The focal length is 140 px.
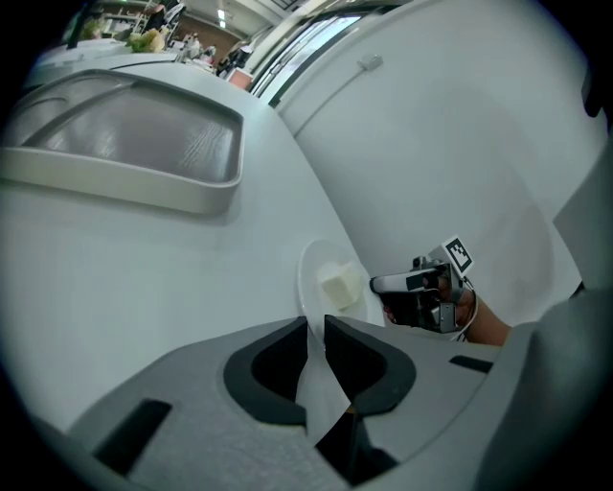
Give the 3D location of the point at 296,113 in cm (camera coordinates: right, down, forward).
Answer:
(-6.6, -71.2, 62.5)

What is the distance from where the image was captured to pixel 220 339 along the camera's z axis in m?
0.065

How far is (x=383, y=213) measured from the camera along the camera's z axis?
418mm

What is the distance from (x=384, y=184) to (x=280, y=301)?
0.460 metres

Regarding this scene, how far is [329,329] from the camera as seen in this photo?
9.6cm

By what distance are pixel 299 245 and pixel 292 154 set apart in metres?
0.291

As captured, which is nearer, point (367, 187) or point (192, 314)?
point (192, 314)

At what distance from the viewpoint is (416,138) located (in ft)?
1.094

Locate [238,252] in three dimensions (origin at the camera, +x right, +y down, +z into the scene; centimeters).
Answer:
(-6.1, 0.7, 11.9)

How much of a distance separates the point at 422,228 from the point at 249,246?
0.445 metres

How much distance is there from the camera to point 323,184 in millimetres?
545

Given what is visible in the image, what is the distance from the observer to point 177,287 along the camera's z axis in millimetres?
74

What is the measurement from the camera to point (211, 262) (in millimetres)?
99

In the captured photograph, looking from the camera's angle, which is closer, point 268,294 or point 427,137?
point 268,294

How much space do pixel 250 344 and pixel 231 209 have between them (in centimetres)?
12.2

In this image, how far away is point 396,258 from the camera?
39.9 centimetres

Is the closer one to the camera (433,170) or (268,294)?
(268,294)

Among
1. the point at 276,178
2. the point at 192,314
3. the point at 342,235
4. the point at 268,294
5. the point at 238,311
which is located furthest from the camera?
the point at 342,235

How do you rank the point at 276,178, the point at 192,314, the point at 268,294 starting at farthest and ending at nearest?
the point at 276,178 → the point at 268,294 → the point at 192,314

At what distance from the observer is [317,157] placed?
55.9 cm

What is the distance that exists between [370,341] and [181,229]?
0.149 m

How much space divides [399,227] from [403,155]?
0.761 feet

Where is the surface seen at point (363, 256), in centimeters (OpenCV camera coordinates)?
(18.0, 3.9, 45.8)
